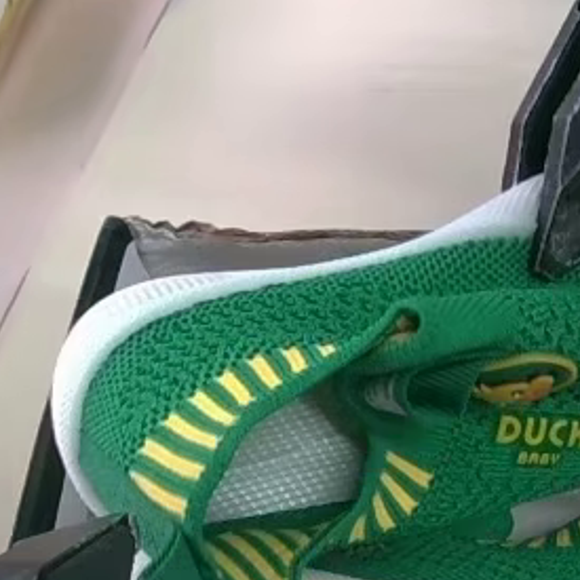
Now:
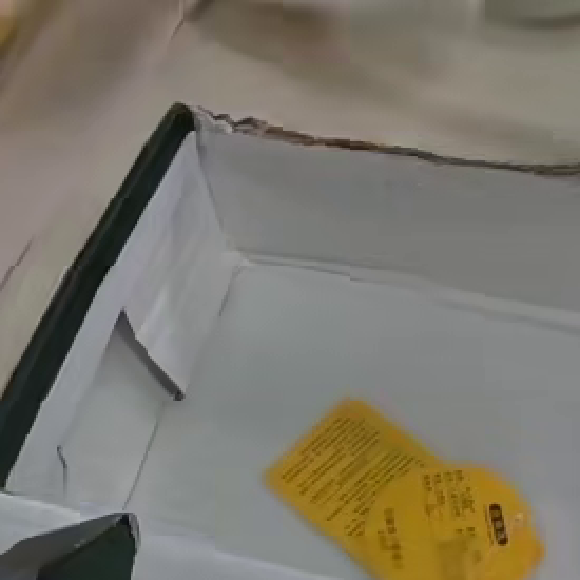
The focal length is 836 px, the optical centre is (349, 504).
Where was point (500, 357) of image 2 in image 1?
hidden
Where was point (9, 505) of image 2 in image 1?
hidden
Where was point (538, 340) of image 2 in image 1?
hidden
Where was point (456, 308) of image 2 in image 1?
hidden
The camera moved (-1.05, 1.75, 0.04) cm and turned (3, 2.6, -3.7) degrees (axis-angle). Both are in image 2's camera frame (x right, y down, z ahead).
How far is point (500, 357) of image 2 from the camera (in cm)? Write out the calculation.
Same point in image 1: hidden, so can't triangulate
Depth by eye ~ 24.3 cm
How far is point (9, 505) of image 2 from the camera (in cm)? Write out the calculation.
Same point in image 1: hidden, so can't triangulate
Depth by eye ~ 14.9 cm
